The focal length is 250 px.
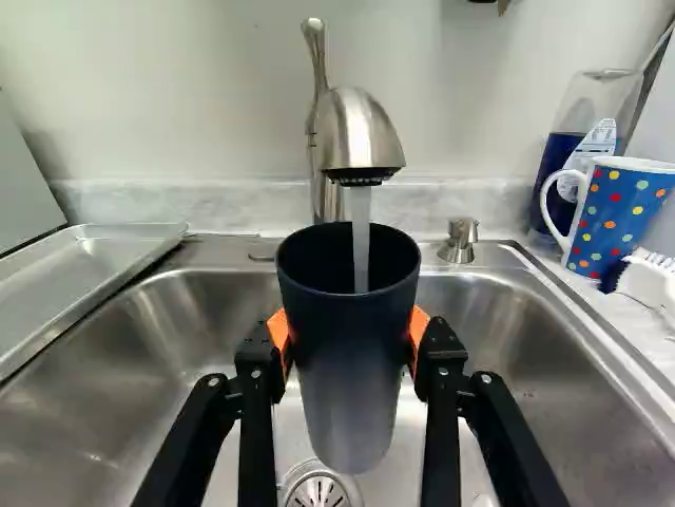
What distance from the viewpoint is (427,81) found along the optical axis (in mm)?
366

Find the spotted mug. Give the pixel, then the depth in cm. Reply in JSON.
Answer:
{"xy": [623, 211], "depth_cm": 28.0}

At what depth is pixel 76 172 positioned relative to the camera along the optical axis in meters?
0.456

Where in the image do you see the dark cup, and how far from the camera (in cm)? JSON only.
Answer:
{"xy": [348, 371], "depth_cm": 11.6}

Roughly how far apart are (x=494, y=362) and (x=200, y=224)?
537 mm

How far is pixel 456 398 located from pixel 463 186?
1.276 ft

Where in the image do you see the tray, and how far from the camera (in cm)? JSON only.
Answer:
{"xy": [161, 244], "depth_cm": 37.7}

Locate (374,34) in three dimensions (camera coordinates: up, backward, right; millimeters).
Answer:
(316, -341, 38)

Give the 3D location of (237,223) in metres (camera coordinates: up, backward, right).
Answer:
(0.076, -0.463, -0.201)

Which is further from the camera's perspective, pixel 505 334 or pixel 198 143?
pixel 198 143

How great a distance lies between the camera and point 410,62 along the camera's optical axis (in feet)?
1.165

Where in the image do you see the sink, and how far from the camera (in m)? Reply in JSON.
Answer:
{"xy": [527, 349], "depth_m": 0.308}

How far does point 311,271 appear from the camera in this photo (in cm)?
15.1

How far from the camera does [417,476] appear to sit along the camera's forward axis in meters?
0.324

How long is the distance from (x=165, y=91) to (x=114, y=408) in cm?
45.4

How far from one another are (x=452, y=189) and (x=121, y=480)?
2.018 ft

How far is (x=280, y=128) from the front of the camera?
40.7cm

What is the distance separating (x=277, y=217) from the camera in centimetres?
45.5

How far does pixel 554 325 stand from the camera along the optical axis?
0.275 meters

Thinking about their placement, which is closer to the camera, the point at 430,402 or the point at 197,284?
the point at 430,402

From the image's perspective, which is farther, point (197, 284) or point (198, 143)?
point (198, 143)
